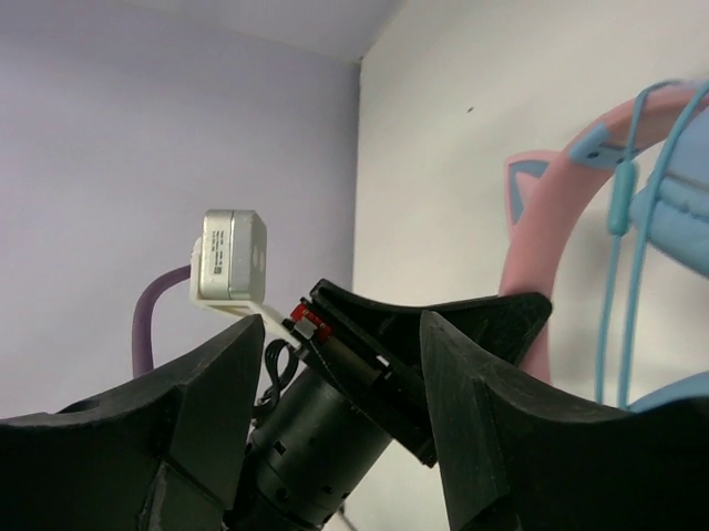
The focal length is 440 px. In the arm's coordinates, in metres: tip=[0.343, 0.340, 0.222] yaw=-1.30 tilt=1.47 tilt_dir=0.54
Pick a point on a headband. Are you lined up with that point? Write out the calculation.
Headband: at (550, 185)
Where the gripper would land if lowered vertically: (708, 357)
Error right in the image ≈ 0.007 m (as if seen from straight overhead; perspective puts the point's pixel left of the landing spot)
Error up in the image ≈ 0.075 m
Image right, in the arm's axes = (cos(yaw), sin(yaw)) = (cos(-1.30), sin(-1.30)) = (0.267, -0.964)
Image up, in the arm's axes = (-sin(yaw), cos(yaw)) = (0.964, 0.267)
Move = error right * image right + error up * image up = 0.007 * (0.267, -0.964) + 0.075 * (0.964, 0.267) = (0.074, 0.013) m
Goal = tip + move = (0.343, 0.340) + (0.074, 0.013) = (0.417, 0.353) m
Distance to move = sqrt(0.074^2 + 0.013^2) = 0.075 m
Lined up (within 0.02 m)? 0.075 >= 0.02, so no
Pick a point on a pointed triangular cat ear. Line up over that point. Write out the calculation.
Pointed triangular cat ear: at (525, 168)
Where the gripper would land if lowered vertically: (708, 357)
Error right in the image ≈ -0.007 m
Error up in the image ≈ 0.094 m
Image right, in the arm's axes = (cos(yaw), sin(yaw)) = (cos(-1.30), sin(-1.30)) = (0.267, -0.964)
Image up, in the arm's axes = (-sin(yaw), cos(yaw)) = (0.964, 0.267)
Move = error right * image right + error up * image up = -0.007 * (0.267, -0.964) + 0.094 * (0.964, 0.267) = (0.089, 0.032) m
Goal = tip + move = (0.343, 0.340) + (0.089, 0.032) = (0.432, 0.372) m
Distance to move = sqrt(0.089^2 + 0.032^2) = 0.095 m
Lined up to begin with (within 0.02 m)? 0.095 >= 0.02, so no
